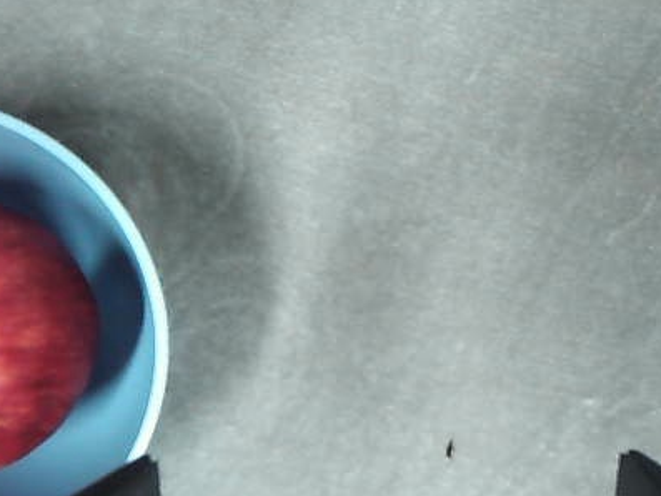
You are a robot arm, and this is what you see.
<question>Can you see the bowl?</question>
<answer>yes</answer>
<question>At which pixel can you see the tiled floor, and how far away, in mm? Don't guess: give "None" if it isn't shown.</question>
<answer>None</answer>
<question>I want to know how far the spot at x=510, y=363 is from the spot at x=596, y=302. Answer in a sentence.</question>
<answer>distance from the spot at x=510, y=363 to the spot at x=596, y=302 is roughly 36 mm</answer>
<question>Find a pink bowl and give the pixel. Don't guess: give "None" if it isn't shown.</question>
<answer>None</answer>
